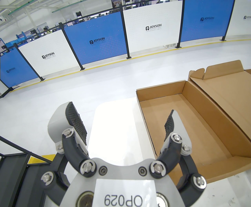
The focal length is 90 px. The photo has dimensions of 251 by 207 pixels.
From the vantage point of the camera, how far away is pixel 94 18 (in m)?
1.91

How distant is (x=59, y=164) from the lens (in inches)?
2.94

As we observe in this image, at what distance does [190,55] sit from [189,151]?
2.78 meters

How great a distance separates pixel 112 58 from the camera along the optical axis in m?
2.59

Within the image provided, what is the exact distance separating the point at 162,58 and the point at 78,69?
2210mm

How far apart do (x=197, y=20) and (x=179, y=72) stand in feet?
5.48

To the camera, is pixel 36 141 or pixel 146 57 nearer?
pixel 36 141

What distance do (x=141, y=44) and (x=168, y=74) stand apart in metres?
1.24

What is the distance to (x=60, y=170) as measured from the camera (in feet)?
0.24

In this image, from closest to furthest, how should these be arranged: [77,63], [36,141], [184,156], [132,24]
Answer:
1. [184,156]
2. [36,141]
3. [132,24]
4. [77,63]

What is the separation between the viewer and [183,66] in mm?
1808

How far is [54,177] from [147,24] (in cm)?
282.9

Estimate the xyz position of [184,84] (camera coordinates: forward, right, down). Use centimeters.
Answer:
(38.8, 26.6, -8.7)

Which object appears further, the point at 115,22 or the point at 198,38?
the point at 198,38

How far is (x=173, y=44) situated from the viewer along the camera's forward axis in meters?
2.45

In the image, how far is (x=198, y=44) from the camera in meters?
2.43

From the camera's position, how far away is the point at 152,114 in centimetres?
36.5

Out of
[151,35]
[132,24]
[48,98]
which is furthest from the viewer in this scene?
[151,35]

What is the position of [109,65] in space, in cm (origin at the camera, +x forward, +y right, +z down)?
(241.9, -29.3, -102.4)

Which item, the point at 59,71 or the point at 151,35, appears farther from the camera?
the point at 59,71

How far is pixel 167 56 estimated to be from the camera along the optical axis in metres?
2.21

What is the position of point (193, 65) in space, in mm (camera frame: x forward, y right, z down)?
(1763, 1417, -774)

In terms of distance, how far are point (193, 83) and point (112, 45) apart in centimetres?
248.6
